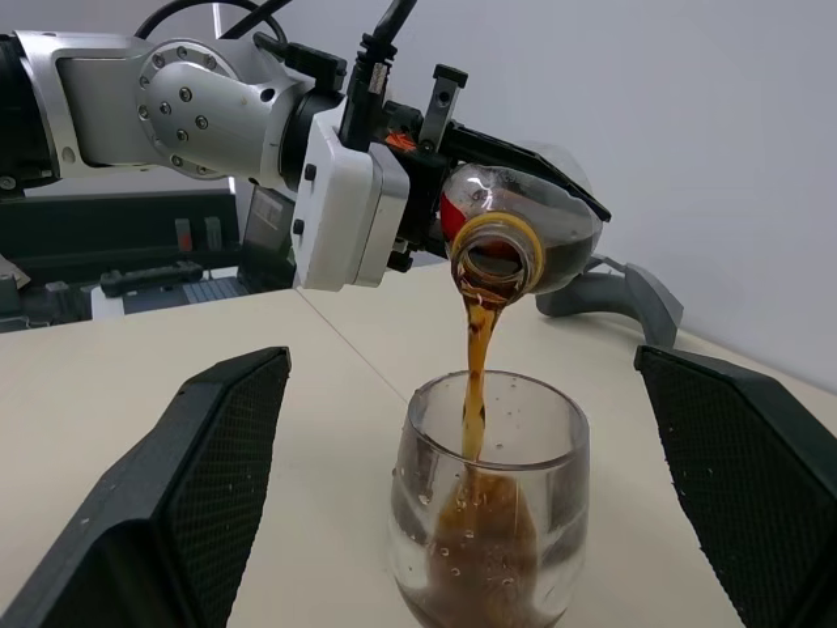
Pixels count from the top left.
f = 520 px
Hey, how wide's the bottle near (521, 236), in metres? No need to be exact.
About 0.06 m.
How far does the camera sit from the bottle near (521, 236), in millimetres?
Close to 167 mm.
